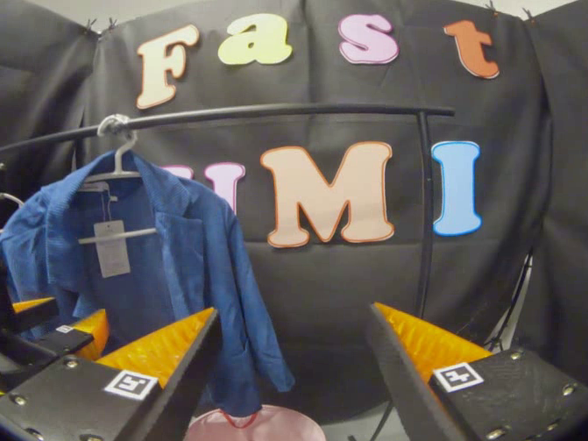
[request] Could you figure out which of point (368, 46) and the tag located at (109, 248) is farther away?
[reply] Point (368, 46) lies farther out.
